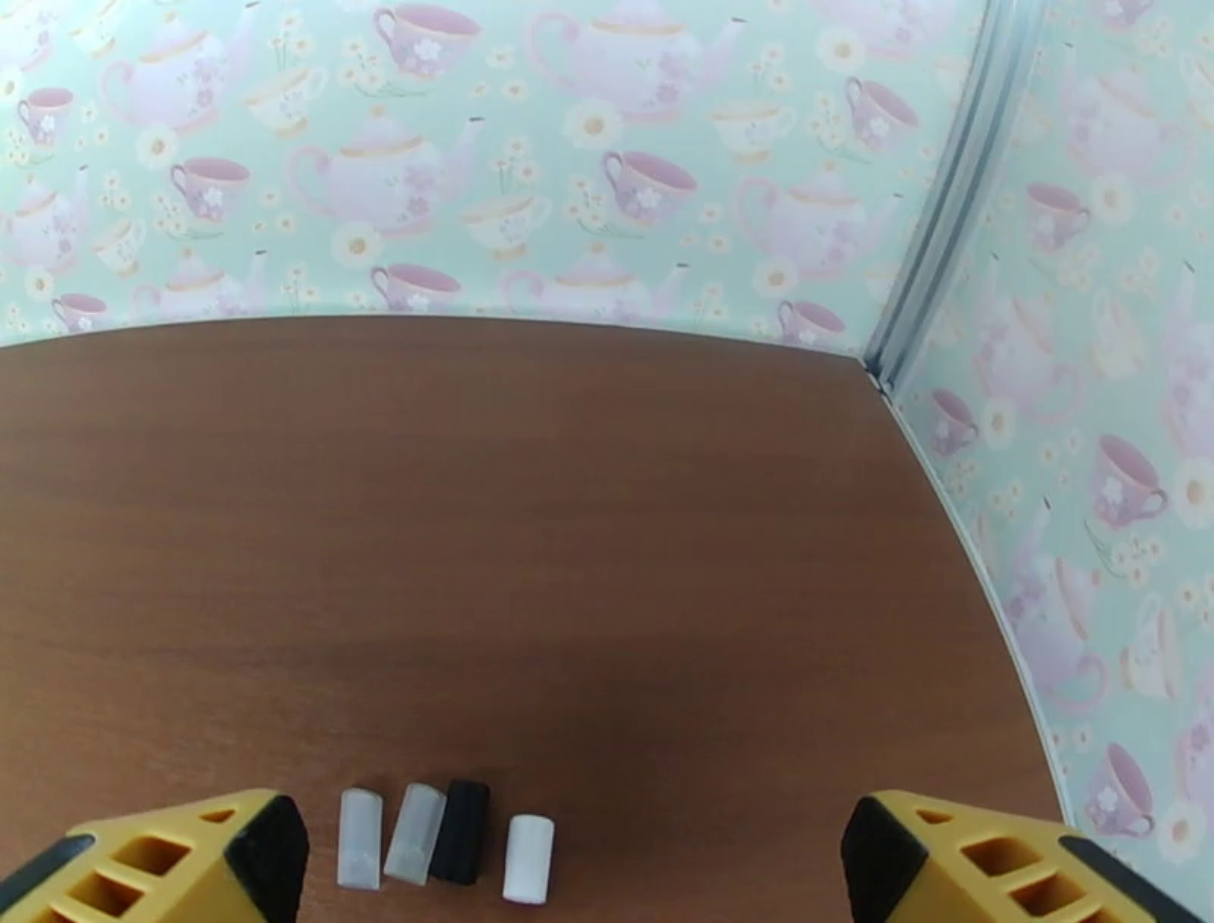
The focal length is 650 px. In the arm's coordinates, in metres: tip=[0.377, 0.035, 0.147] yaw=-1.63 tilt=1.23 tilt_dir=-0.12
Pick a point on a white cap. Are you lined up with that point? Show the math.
White cap: pixel (360, 831)
Spot straight below the gripper: (532, 918)
Offset right in the image ≈ -0.063 m
Offset up in the image ≈ 0.024 m
Image right, in the arm's axes = (cos(yaw), sin(yaw)) = (cos(-1.63), sin(-1.63)) = (-0.059, -0.998)
Image up, in the arm's axes = (-sin(yaw), cos(yaw)) = (0.998, -0.059)
Move = offset right × image right + offset up × image up = -0.063 × (-0.059, -0.998) + 0.024 × (0.998, -0.059) = (0.028, 0.061) m
Goal = tip + move = (0.377, 0.035) + (0.028, 0.061) = (0.405, 0.096) m
Distance to move = √(0.028² + 0.061²) = 0.067 m
Lined up (within 0.02 m)? 0.067 ≥ 0.02, so no
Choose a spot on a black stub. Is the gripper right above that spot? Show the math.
Black stub: pixel (457, 850)
Spot straight below the gripper: (532, 918)
Offset right in the image ≈ -0.027 m
Offset up in the image ≈ 0.022 m
Image right, in the arm's axes = (cos(yaw), sin(yaw)) = (cos(-1.63), sin(-1.63)) = (-0.059, -0.998)
Image up, in the arm's axes = (-sin(yaw), cos(yaw)) = (0.998, -0.059)
Move = offset right × image right + offset up × image up = -0.027 × (-0.059, -0.998) + 0.022 × (0.998, -0.059) = (0.024, 0.026) m
Goal = tip + move = (0.377, 0.035) + (0.024, 0.026) = (0.401, 0.061) m
Distance to move = √(0.024² + 0.026²) = 0.035 m
Lined up (within 0.02 m)? 0.035 ≥ 0.02, so no
